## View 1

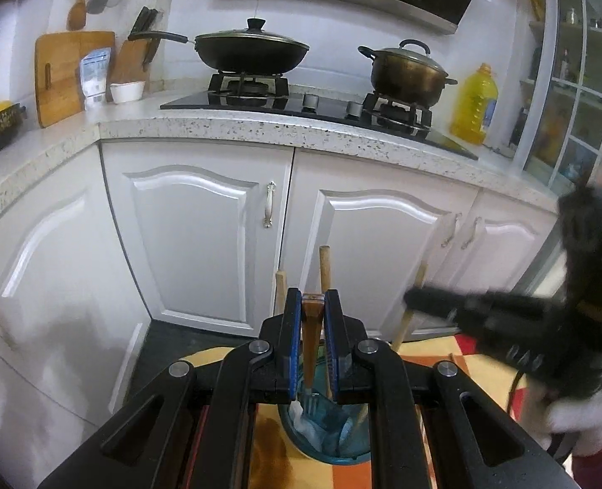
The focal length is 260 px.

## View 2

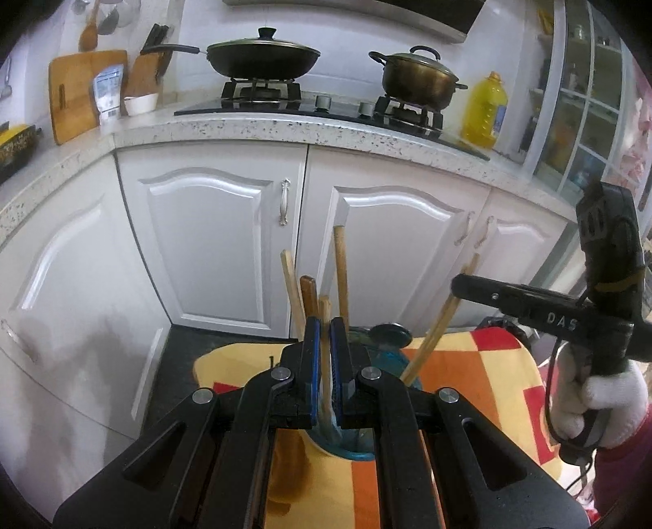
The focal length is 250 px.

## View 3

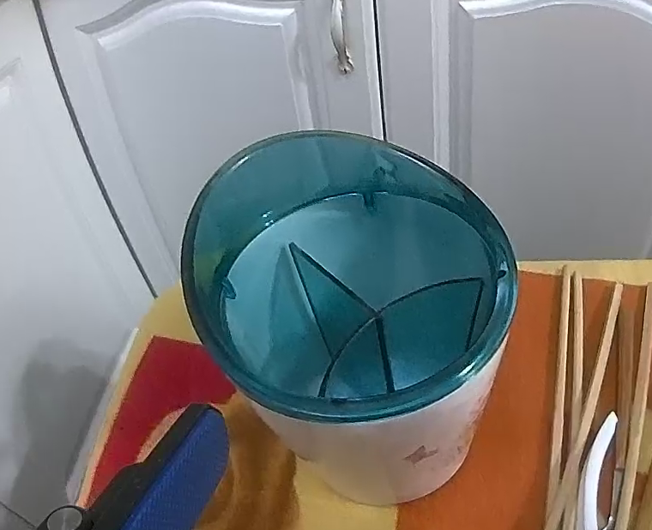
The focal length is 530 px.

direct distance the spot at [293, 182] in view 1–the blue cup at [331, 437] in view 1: 439 millimeters
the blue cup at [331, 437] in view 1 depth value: 211 millimeters
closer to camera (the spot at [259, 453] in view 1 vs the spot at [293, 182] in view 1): The spot at [259, 453] in view 1
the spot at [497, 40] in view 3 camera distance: 497 millimeters
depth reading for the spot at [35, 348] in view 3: 647 millimeters
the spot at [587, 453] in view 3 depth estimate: 237 millimeters
